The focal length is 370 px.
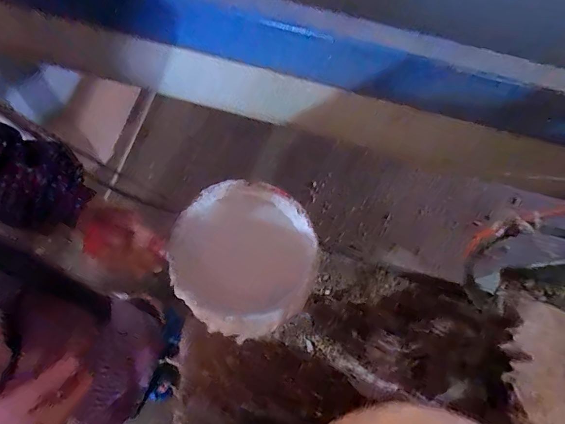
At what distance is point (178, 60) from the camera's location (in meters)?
0.400

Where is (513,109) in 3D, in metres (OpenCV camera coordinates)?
(0.218, -0.097, 0.369)

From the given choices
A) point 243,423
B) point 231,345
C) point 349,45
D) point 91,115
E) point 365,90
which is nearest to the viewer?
point 349,45

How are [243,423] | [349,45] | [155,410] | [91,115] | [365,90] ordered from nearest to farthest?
[349,45] < [365,90] < [243,423] < [155,410] < [91,115]

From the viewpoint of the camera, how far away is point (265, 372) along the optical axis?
0.642 m

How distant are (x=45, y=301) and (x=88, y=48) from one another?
0.999ft

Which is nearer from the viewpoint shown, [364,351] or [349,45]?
[349,45]

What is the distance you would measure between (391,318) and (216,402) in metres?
0.326

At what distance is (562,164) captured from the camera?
411 mm

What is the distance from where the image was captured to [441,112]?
0.394 metres

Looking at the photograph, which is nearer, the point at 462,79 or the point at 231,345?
the point at 462,79

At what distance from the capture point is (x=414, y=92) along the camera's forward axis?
37.6 cm

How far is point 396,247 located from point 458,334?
0.209m

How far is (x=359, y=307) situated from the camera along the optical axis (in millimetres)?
677

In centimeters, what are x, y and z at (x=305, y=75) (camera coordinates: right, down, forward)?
(2.3, -14.1, 38.5)

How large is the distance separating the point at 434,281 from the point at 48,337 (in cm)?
57.3

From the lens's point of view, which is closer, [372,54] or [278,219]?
[372,54]

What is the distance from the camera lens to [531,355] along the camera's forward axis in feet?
1.114

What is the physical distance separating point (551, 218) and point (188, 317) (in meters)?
0.567

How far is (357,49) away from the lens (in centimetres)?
33.9

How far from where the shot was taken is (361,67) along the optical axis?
0.358 m

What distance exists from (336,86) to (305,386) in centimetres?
48.4

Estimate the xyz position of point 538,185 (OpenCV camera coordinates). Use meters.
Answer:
(0.292, -0.030, 0.448)
